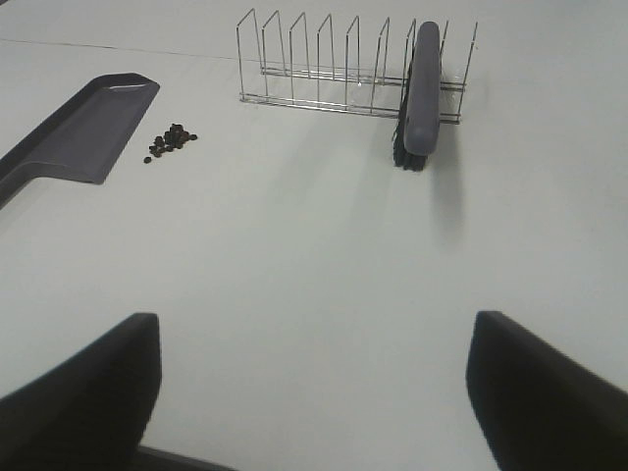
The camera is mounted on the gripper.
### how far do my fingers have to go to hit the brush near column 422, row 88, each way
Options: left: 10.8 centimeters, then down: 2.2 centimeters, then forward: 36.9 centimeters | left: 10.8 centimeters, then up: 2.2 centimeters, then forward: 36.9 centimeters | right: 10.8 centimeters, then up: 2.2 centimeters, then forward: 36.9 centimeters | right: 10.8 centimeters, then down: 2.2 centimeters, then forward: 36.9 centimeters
right: 10.8 centimeters, then up: 2.2 centimeters, then forward: 36.9 centimeters

